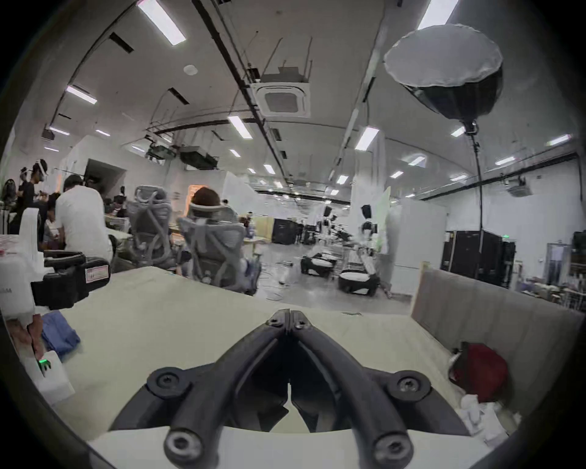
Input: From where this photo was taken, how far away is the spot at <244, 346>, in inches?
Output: Roughly 2.7 inches.
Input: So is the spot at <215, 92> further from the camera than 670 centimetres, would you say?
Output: nope
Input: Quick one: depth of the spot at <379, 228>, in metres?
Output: It's about 3.138 metres away.
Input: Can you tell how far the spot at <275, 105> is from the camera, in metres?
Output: Close to 2.708 metres.
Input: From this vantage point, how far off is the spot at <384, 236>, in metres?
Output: The spot at <384, 236> sits about 3.241 metres away.
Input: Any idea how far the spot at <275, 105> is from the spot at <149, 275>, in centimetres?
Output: I get 333.6 centimetres.
